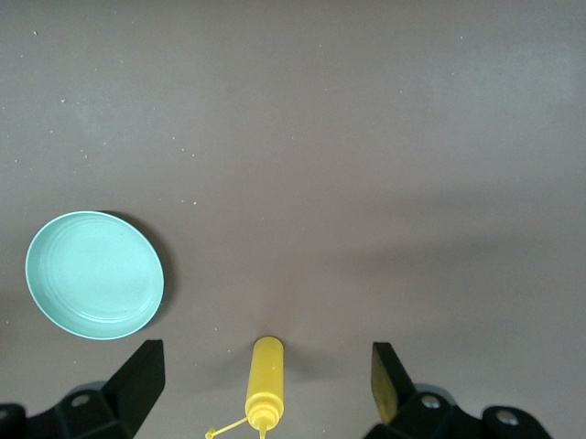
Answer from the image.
Where does the yellow squeeze bottle at (265, 406) sit, left or right, with respect to the gripper? Tell me briefly. Answer: Looks like left.
How far forward along the tool axis does the yellow squeeze bottle at (265, 406) sit relative to the gripper's fingertips? I need it in inches. Tell me briefly. Answer: 8.8 in along the approach axis.
